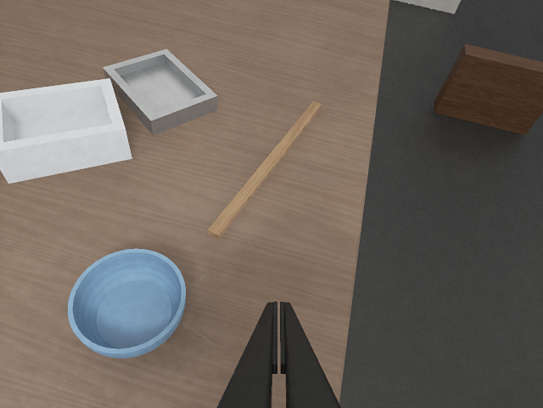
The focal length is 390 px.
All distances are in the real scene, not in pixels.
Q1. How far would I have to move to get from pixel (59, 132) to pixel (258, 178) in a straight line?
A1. approx. 6.4 in

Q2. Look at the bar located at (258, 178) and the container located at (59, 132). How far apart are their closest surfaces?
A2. approx. 3.5 in

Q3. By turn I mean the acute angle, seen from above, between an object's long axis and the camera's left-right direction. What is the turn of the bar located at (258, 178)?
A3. approx. 62°

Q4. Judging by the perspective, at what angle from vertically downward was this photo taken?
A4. approx. 39°

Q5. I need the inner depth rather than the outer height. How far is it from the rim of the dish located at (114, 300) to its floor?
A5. approx. 0.9 in

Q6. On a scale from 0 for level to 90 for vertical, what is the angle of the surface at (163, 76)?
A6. approx. 0°

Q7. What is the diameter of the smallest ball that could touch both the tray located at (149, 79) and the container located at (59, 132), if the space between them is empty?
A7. approx. 0.4 in

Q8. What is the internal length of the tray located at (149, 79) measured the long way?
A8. approx. 2.9 in

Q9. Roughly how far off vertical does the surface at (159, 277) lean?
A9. approx. 30°

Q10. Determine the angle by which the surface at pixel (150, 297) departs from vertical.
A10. approx. 90°

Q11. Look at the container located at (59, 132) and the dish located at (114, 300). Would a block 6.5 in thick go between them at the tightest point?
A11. nope

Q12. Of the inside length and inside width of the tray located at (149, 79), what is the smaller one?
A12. approx. 2.0 in

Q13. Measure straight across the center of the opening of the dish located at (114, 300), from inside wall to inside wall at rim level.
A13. approx. 2.2 in

